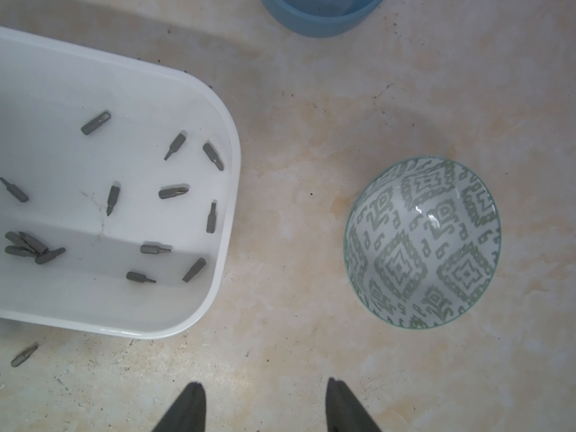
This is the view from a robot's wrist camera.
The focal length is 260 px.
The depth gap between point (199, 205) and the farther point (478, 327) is 4.6 centimeters.
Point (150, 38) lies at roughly 22.1 centimeters from the camera.
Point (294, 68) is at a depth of 23.9 centimeters.
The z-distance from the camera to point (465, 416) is 27.6 centimeters.
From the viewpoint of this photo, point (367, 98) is 24.9 centimeters away.
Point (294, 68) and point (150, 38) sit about 12.4 centimeters from each other.
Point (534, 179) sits 27.5 centimeters from the camera.
